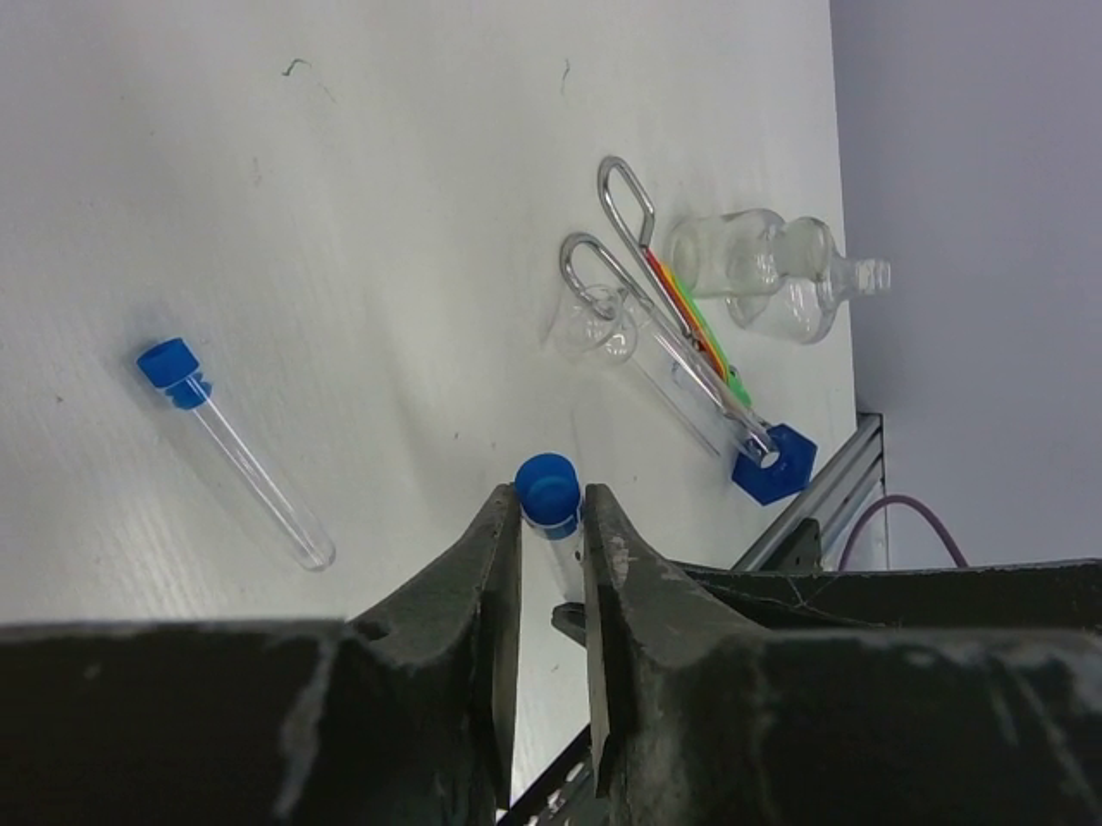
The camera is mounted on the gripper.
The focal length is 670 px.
### What's the depth to the small blue stopper at pixel column 169, row 362?
A) 175 mm
B) 18 mm
C) 83 mm
D) 39 mm
A) 175 mm

### I'm about to grab the small blue stopper at pixel column 169, row 362. How wide is it?
A) 23 mm
B) 12 mm
C) 91 mm
D) 46 mm
B) 12 mm

### Tell me the actual length of the small blue stopper at pixel column 169, row 362. No need to be exact.
18 mm

